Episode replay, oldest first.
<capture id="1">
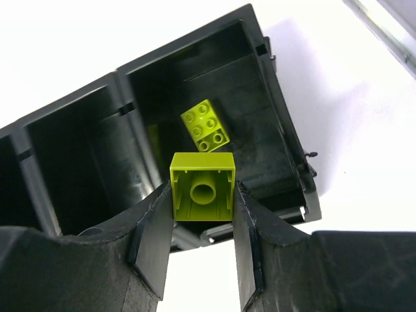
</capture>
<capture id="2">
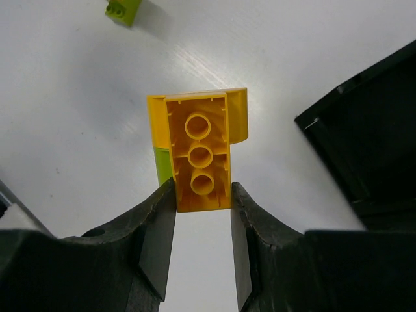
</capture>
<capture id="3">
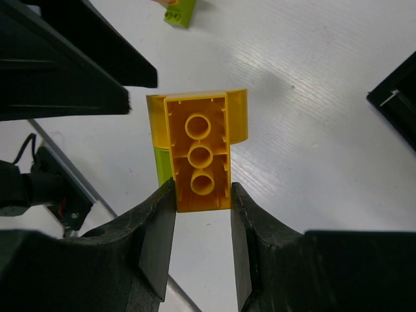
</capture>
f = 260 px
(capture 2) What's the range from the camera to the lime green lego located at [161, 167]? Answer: 163 millimetres.
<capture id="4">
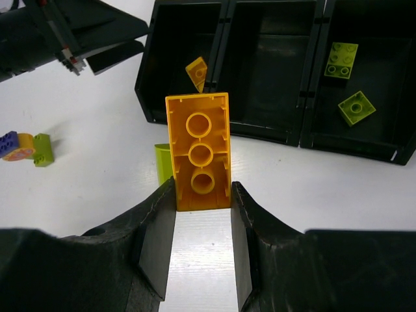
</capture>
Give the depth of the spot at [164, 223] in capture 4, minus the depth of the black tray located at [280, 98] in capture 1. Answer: -71 millimetres.
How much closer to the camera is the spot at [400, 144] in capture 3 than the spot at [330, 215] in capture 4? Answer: 92 millimetres.
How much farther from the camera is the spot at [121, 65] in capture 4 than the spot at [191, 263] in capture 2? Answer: 154 millimetres.
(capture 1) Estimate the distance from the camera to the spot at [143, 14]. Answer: 282 millimetres.
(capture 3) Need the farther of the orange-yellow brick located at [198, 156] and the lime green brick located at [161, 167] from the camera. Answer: The lime green brick.
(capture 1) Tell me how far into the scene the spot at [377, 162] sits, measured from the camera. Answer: 237 millimetres.
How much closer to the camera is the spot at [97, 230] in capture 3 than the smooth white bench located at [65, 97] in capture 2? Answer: 302 millimetres.
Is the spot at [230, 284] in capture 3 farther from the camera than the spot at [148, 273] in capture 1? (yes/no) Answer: Yes.
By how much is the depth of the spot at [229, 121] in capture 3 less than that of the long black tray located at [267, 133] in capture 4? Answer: 198 millimetres.
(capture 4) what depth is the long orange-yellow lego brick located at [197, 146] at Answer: 140 millimetres.
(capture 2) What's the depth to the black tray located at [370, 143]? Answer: 281 millimetres.
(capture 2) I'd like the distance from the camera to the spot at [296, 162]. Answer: 301 millimetres.
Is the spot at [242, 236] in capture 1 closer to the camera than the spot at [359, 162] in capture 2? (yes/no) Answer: Yes.
